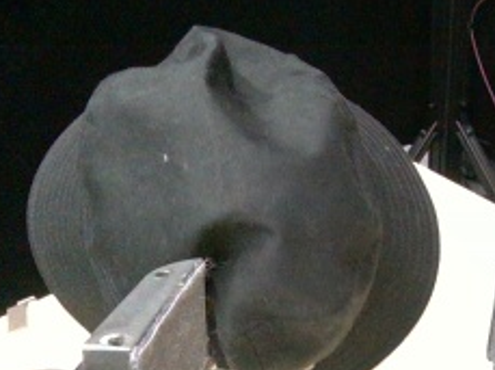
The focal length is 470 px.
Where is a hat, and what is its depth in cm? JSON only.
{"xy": [243, 213], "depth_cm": 18.2}
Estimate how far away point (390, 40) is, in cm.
133.5
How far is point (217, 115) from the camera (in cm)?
18.9
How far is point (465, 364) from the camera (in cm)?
38.1
